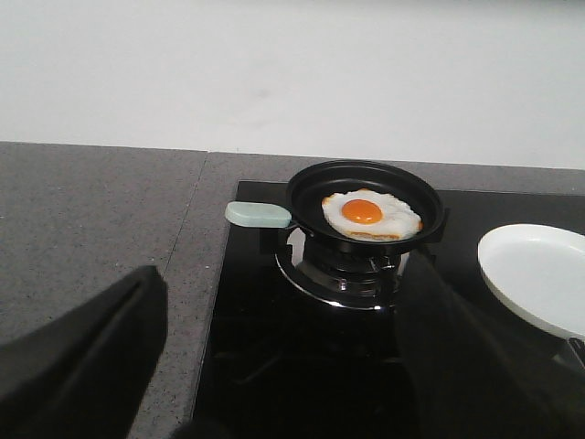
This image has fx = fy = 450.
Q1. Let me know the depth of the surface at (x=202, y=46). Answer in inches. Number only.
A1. 26

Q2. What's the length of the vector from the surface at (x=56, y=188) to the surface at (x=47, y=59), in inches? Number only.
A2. 8

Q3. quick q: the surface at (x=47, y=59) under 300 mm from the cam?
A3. No.

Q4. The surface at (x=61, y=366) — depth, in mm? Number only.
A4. 72

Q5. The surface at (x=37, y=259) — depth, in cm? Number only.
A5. 50

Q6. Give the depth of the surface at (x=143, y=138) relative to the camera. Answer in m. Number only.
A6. 0.74

